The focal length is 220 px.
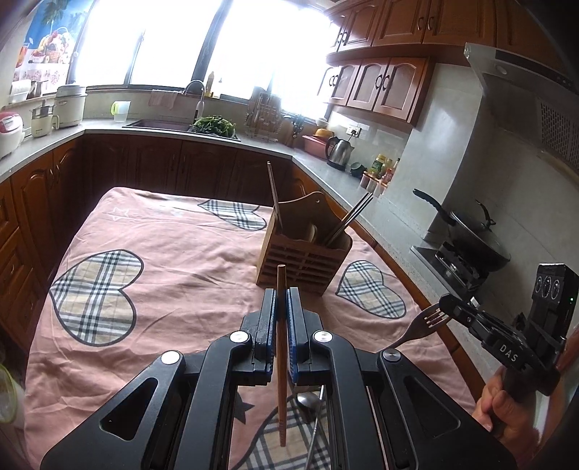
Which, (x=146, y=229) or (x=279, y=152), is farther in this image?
(x=279, y=152)

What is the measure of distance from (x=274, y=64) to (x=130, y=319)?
2209 mm

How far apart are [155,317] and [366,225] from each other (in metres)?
0.724

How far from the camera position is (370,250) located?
68.0cm

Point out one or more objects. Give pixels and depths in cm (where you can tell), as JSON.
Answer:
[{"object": "pink cloth", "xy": [188, 289], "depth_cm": 35.0}, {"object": "wok", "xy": [474, 235]}, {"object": "wooden utensil holder", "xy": [304, 257], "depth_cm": 39.4}, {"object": "fork", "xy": [416, 329], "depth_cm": 18.5}, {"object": "brown wooden chopstick", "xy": [282, 397]}]

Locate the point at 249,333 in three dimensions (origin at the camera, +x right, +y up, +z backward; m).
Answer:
(-0.012, -0.040, -0.086)

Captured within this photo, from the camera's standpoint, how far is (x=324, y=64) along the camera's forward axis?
157.9 cm

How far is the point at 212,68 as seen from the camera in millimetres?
1497

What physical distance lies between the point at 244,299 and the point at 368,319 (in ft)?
0.844

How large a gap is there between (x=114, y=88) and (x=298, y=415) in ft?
7.800

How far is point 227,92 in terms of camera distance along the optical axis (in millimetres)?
1663

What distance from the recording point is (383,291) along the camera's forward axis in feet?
1.658

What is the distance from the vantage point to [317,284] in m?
0.434

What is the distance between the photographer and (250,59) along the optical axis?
154.6cm

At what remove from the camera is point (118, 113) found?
3.711 feet

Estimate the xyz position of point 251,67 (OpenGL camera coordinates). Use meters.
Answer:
(-0.246, 1.551, -1.592)

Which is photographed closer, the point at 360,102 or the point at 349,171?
the point at 360,102
